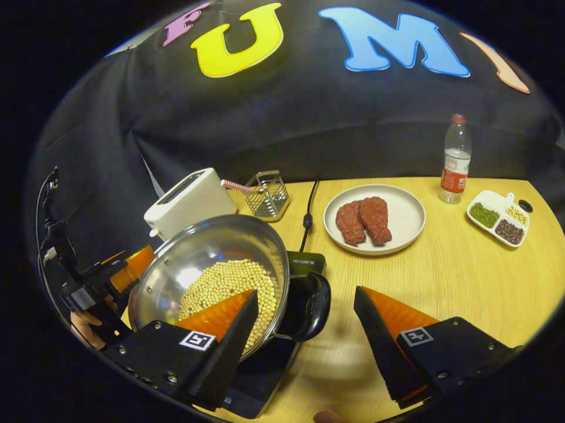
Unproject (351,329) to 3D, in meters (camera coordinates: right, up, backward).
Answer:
(0.087, -0.180, -0.194)

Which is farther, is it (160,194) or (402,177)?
(160,194)

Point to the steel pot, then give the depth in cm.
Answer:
(200,258), 29.8 cm

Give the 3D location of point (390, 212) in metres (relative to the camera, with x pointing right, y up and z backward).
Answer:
(0.222, -0.001, -0.346)

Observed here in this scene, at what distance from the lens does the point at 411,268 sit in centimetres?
23.4

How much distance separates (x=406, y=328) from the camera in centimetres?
6.7

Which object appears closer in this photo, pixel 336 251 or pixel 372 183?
pixel 336 251

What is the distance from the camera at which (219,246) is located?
0.30 m

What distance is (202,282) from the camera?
0.26 metres

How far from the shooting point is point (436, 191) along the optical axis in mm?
338

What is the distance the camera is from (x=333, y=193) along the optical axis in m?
0.47

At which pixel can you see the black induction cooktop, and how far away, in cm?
(303, 262), 25.0 cm

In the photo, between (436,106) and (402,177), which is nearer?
(436,106)

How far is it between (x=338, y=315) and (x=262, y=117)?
1.773 feet

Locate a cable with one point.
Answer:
[308, 216]

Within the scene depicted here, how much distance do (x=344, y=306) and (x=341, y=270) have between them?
73mm

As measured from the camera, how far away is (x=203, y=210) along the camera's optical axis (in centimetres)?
41.3

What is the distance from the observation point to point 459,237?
0.23 meters

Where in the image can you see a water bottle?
(455, 158)

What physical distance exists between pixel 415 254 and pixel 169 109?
81.4 centimetres

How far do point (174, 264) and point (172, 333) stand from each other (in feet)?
0.83
